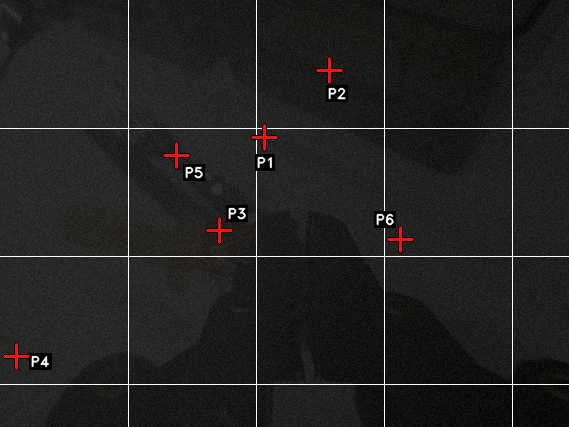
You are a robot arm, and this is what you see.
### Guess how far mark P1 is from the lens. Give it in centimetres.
approx. 22.3 centimetres

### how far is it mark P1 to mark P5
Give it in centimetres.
approx. 5.2 centimetres

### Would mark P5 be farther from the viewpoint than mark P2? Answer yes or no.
yes

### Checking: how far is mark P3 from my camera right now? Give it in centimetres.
approx. 18.5 centimetres

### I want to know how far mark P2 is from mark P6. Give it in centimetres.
approx. 8.7 centimetres

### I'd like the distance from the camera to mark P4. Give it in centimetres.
approx. 17.4 centimetres

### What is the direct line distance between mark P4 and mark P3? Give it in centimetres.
approx. 11.3 centimetres

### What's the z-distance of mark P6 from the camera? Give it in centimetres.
approx. 18.1 centimetres

